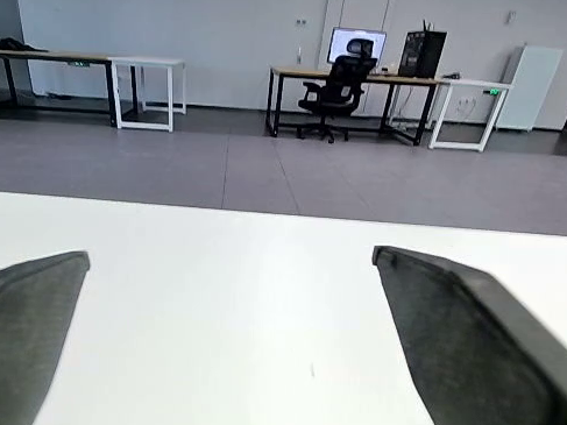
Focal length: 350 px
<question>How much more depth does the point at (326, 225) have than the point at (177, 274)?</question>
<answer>12 centimetres</answer>
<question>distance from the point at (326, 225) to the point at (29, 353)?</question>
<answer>37 centimetres</answer>
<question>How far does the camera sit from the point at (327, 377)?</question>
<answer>23 centimetres</answer>
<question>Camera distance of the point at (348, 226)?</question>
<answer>43 centimetres</answer>
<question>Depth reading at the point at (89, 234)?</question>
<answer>34 centimetres</answer>
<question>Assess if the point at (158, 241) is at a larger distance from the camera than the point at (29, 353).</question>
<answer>yes</answer>
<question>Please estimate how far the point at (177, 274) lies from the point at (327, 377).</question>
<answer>15 centimetres</answer>
